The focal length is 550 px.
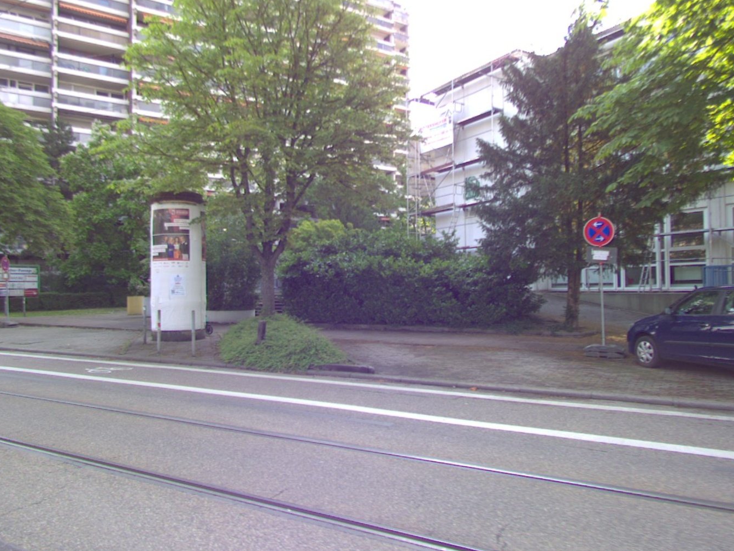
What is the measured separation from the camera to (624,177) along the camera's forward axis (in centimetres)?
1263

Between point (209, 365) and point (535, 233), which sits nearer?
point (209, 365)

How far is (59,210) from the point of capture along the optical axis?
81.0ft

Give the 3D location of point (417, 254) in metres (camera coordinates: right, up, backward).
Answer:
(1.60, 0.64, -17.34)

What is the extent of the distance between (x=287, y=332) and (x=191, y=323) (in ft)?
16.2

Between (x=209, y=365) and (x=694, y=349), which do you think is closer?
(x=694, y=349)

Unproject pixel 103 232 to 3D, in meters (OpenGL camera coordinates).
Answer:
(-16.34, 2.61, -33.49)

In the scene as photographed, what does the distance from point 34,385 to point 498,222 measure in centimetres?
2102

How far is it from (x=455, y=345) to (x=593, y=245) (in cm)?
444

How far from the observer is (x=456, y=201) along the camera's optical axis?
90.6ft

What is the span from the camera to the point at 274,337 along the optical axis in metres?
11.1

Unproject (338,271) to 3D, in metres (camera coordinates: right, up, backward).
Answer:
(-0.97, 0.15, -18.26)

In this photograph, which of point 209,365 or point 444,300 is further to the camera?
point 444,300

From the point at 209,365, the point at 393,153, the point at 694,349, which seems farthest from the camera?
the point at 393,153

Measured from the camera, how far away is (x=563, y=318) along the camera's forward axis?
15.9m

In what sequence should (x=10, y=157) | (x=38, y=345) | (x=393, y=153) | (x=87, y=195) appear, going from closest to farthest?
(x=393, y=153)
(x=38, y=345)
(x=10, y=157)
(x=87, y=195)

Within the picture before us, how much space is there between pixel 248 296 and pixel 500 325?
1024 cm

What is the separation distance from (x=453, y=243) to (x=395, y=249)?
213 centimetres

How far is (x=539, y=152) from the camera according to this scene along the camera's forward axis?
575 inches

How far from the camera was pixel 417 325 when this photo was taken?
16955 mm

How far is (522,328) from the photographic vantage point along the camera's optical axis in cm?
1543

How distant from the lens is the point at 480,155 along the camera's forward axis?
1037 inches

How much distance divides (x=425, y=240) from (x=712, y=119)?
11.2 m
